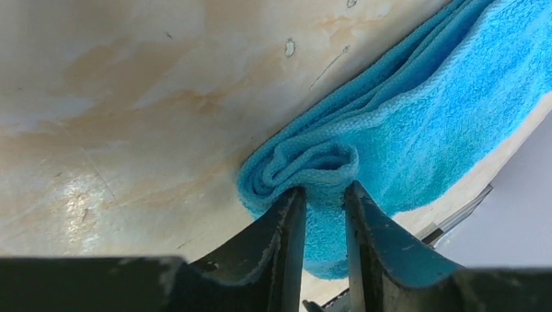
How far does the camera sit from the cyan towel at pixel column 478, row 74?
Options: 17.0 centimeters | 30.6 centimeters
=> 17.0 centimeters
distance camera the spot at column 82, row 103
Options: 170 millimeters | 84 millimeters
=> 84 millimeters
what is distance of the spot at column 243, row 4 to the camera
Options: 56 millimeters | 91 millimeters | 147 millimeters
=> 91 millimeters
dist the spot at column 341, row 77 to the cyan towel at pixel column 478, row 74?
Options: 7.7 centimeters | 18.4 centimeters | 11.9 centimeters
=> 7.7 centimeters
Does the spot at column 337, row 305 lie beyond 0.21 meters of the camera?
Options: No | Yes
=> Yes
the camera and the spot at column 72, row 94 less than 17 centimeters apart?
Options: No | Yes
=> Yes
